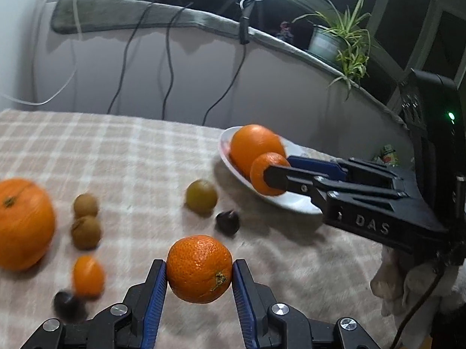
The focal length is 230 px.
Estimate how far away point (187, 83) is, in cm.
47.9
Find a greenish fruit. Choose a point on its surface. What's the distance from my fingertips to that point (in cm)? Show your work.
Where the fingertips would meet: at (199, 266), depth ≈ 13.1 cm
Greenish fruit: at (201, 196), depth ≈ 22.3 cm
Forward = object depth - fingertip depth = 22.3 - 13.1 = 9.2 cm
Right of the fingertips ≈ 0.2 cm
Down from the fingertips ≈ -4.5 cm
Total distance = sqrt(forward^2 + right^2 + down^2) = sqrt(9.2^2 + 0.2^2 + (-4.5)^2) = 10.2 cm
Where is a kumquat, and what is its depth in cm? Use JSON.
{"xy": [88, 275], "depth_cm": 13.8}
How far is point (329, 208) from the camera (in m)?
0.12
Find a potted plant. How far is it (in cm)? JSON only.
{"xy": [334, 40], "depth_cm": 44.7}
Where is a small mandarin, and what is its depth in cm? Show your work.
Pixel: (198, 268)
Edge pixels: (166, 269), (232, 269)
Size in the image = 232 - 166 = 66 px
Actual size ≈ 3.2 cm
Depth = focal length * actual size / size in the image = 230 * 3.2 / 66 = 11.2 cm
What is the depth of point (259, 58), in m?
0.45
